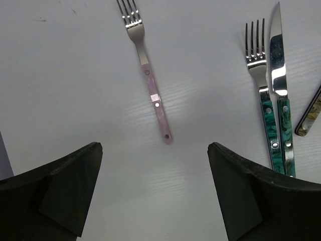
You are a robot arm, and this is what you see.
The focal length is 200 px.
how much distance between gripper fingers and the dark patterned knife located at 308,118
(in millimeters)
215 millimeters
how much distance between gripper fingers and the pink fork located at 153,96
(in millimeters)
138 millimeters
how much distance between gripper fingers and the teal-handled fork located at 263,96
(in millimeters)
177 millimeters
